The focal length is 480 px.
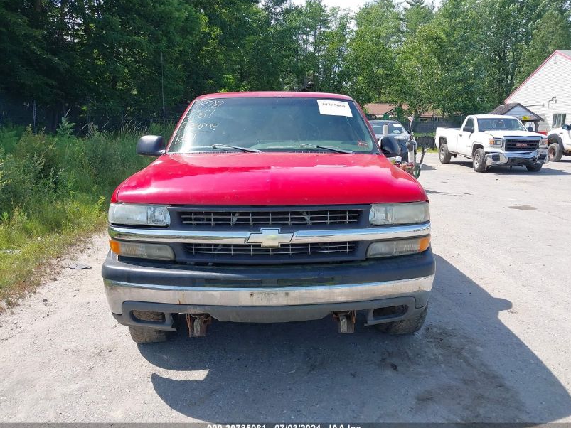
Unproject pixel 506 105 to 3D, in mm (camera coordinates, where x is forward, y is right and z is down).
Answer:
(41687, 19183, -9403)

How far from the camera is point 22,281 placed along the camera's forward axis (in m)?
4.91

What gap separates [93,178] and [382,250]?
8.25 meters

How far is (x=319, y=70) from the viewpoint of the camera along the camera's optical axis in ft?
165

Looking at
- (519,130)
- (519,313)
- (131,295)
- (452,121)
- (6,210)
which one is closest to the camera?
(131,295)

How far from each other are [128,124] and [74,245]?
12378 mm

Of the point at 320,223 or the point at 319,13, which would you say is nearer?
the point at 320,223

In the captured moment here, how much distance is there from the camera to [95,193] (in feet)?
30.0

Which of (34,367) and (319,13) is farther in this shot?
(319,13)

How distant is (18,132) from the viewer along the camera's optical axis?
45.6 feet

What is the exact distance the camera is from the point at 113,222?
301cm

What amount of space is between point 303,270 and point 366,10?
78874 mm

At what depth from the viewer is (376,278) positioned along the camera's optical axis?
285 centimetres

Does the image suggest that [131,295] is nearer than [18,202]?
Yes

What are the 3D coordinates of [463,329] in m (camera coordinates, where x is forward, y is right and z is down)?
(3.86, 1.42, 0.92)

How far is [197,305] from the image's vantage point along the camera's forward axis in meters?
2.81

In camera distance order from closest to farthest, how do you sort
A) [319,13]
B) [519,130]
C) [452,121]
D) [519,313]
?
[519,313], [519,130], [452,121], [319,13]

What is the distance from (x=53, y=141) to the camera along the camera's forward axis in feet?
31.7

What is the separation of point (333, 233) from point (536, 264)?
12.9ft

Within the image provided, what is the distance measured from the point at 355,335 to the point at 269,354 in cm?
73

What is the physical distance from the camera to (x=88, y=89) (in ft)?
63.1

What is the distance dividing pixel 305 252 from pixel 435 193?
9.51 metres

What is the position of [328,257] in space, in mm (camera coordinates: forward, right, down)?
(2909, 257, 263)
